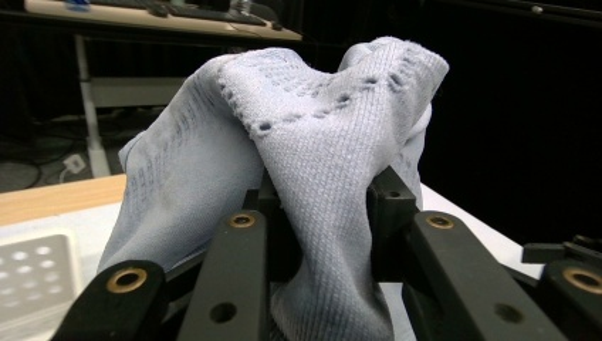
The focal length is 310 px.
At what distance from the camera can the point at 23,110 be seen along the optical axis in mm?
1404

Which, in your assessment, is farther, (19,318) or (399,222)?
(19,318)

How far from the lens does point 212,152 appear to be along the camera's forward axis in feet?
0.341

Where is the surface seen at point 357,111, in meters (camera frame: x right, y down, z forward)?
(0.015, -0.016, 0.082)

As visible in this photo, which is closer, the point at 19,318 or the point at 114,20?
the point at 19,318

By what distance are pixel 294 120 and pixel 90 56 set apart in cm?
171.8

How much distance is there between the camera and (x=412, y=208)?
77 mm

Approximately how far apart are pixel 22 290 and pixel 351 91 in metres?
0.329

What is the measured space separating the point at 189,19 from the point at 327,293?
1437 millimetres

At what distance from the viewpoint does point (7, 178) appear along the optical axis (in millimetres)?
1336

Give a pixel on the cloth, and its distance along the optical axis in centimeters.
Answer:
[320,134], 8.0 centimeters

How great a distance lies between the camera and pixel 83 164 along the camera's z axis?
152.6 cm

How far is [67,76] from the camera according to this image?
5.217 ft

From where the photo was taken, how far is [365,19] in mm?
1355

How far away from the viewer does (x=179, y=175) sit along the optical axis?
0.107 m

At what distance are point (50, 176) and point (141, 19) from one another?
886 millimetres

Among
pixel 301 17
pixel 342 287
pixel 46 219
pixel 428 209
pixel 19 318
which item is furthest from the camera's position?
pixel 301 17

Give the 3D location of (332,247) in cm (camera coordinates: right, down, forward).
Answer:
(0.8, 1.9, 7.5)
